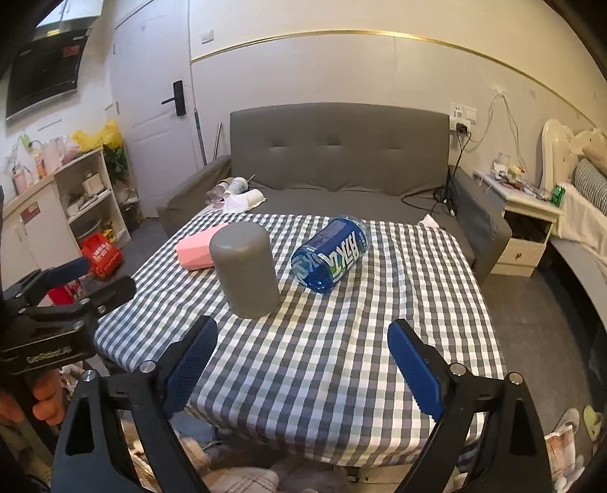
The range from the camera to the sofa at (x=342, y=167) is 42.3 in.
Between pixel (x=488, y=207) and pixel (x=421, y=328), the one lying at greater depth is pixel (x=488, y=207).
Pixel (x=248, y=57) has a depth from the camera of 36.1 in.
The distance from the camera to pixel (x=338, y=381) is 8.0 in.
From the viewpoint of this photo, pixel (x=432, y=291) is 11.4 in away.
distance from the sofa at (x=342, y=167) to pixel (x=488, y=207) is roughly 27.6 in
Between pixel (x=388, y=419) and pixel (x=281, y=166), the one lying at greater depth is pixel (x=281, y=166).
